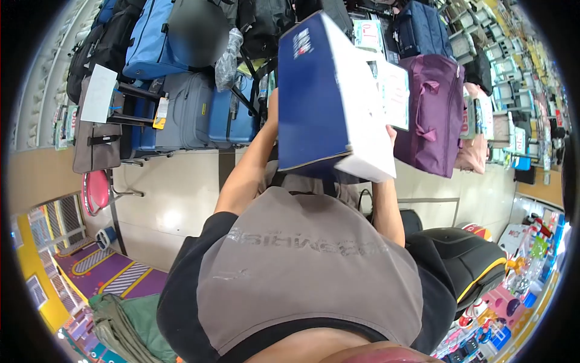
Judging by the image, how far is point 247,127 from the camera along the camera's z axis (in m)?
0.81

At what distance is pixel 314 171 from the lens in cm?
46.4

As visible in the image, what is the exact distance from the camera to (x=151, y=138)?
0.84 metres

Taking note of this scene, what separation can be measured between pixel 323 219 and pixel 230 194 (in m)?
0.19

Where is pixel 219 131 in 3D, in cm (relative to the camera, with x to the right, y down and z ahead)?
(-34.7, -23.3, 81.7)

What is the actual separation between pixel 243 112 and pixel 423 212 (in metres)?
2.22

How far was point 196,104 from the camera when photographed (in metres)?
0.80

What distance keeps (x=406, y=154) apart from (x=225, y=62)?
0.75 m

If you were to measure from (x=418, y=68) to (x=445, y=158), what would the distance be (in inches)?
15.64

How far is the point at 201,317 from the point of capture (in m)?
0.13

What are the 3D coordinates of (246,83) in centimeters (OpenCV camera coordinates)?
(-21.5, -45.4, 77.1)

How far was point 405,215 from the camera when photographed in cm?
160.5

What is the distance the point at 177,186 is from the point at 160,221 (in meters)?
0.60

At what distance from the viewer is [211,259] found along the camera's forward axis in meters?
0.20

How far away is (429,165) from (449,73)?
42.6 cm

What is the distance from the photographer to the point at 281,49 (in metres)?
0.32

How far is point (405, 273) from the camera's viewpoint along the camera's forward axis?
8.00 inches

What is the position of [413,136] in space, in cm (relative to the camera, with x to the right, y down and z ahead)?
(50.0, -18.1, 63.8)
